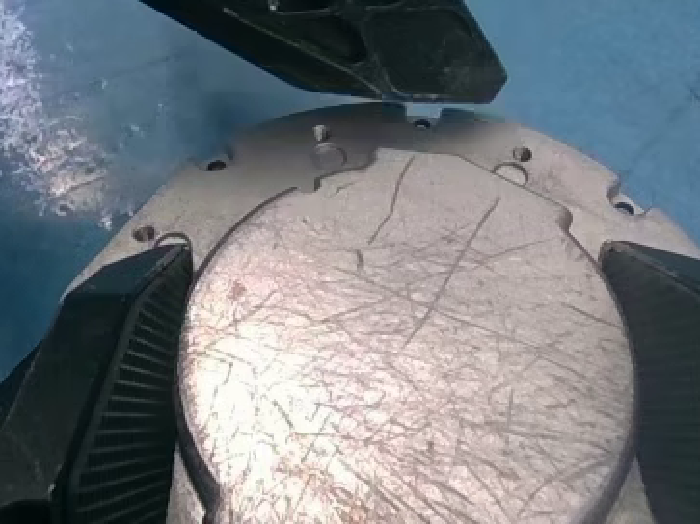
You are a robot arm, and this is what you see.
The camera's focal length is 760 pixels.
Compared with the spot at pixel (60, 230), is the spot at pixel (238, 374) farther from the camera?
No.
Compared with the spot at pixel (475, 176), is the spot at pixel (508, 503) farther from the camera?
No.
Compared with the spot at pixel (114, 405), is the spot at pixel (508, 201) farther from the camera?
Yes.
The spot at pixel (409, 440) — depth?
8.7 centimeters.
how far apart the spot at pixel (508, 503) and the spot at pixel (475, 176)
4.6 centimeters.
